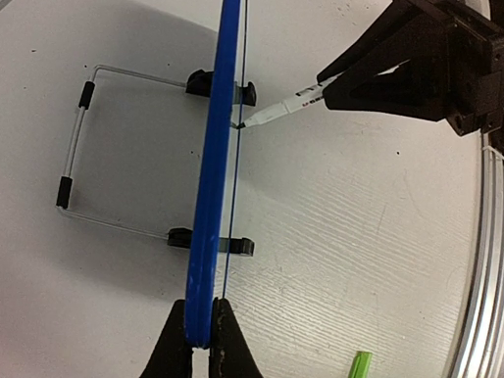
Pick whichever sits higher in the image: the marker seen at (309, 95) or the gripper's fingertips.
The marker seen at (309, 95) is higher in the image.

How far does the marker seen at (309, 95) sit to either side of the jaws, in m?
Roughly 0.063 metres right.

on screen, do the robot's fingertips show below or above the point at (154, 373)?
In the picture, the robot's fingertips are above the point at (154, 373).

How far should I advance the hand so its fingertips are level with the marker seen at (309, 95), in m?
Close to 0.127 metres.

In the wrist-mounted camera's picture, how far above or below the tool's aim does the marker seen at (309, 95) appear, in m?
Jog 0.028 metres up.

